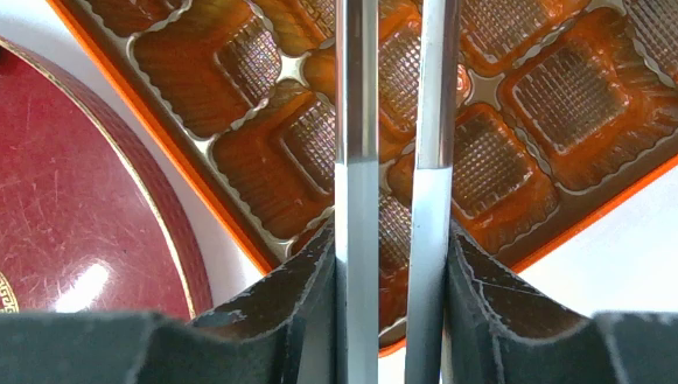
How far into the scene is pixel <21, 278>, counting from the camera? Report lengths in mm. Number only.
272
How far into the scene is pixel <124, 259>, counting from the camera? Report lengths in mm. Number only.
253
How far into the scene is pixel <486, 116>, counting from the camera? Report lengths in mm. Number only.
189
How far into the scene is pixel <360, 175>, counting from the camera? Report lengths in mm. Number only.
105
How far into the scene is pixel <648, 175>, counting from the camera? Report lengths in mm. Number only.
130
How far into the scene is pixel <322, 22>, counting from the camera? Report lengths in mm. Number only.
196
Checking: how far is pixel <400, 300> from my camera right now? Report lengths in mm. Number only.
185
